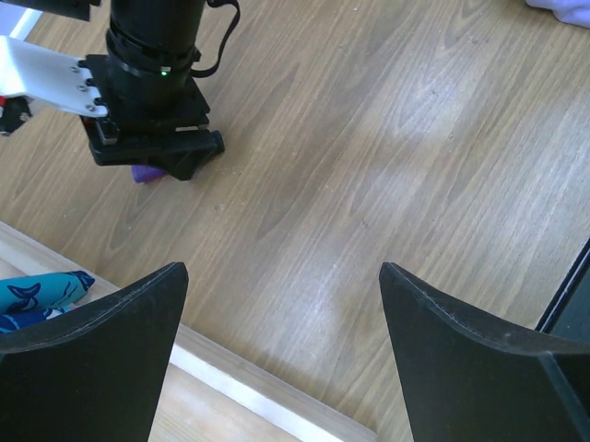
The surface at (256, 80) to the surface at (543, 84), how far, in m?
0.279 metres.

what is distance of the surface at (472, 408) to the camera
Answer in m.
0.073 metres.

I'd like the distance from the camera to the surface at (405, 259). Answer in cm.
32.6 centimetres.

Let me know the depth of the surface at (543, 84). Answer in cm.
32.3 centimetres.

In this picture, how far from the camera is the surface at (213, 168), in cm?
39.1 centimetres.

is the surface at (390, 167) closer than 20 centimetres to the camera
No.

